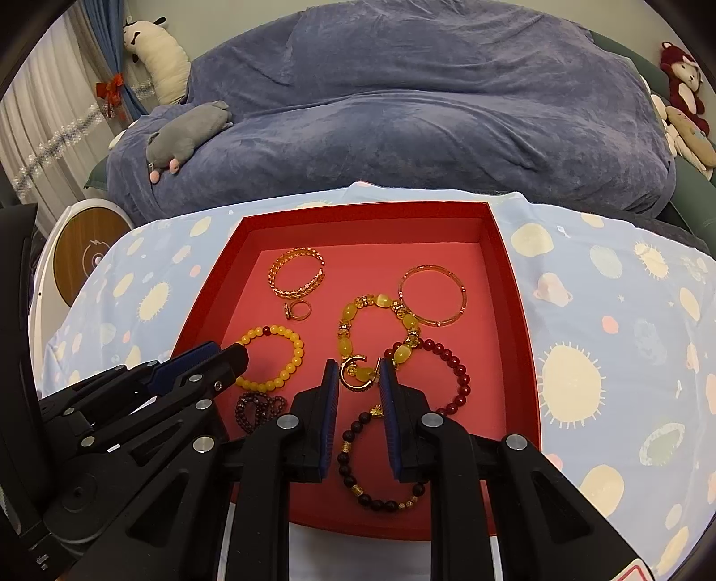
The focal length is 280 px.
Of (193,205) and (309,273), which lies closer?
(309,273)

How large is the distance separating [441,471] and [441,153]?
0.735m

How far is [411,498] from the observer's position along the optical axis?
0.439 ft

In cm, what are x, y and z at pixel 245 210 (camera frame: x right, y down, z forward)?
(-16.8, -13.4, 37.1)

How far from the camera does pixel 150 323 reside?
26.8cm

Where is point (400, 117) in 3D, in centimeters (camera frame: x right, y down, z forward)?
(11.3, -50.1, 63.4)

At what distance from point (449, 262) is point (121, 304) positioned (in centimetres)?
45.3

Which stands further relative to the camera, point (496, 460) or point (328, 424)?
point (328, 424)

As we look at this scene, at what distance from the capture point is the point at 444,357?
18.7 centimetres

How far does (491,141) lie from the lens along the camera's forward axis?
1.897 ft

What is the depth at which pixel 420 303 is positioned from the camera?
22.2 cm

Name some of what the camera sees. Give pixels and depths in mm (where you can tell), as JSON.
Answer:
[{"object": "dark red bead bracelet", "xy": [452, 371]}, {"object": "matching gold hoop earring", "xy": [354, 373]}, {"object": "red tray", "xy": [519, 322], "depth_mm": 148}, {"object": "amber bead bracelet", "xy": [349, 344]}]

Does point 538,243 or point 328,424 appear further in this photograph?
point 538,243

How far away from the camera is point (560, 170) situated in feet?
1.818

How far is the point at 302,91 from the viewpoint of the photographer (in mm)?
896

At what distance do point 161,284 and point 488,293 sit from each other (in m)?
0.391

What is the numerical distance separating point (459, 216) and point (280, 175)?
664mm

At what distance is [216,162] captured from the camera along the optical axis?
75.1 cm
